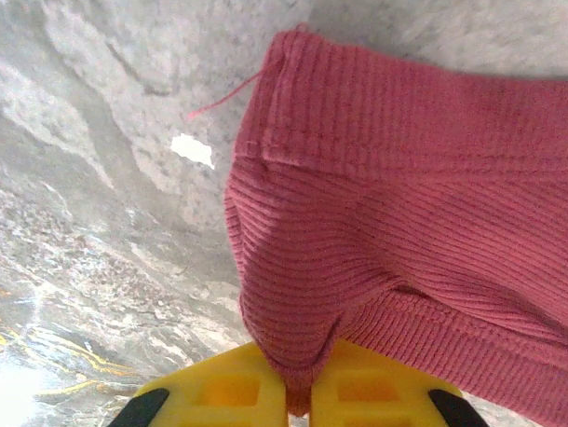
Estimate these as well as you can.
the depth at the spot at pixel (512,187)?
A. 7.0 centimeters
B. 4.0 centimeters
A. 7.0 centimeters
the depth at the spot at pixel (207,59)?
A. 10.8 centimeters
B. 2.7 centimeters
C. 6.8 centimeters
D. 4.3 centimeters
C. 6.8 centimeters
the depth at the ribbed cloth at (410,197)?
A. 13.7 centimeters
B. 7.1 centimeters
B. 7.1 centimeters
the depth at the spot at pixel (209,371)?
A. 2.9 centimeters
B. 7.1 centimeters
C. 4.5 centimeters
B. 7.1 centimeters
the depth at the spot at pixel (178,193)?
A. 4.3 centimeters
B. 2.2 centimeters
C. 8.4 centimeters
C. 8.4 centimeters
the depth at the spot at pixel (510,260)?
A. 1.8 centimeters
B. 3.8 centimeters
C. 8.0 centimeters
C. 8.0 centimeters
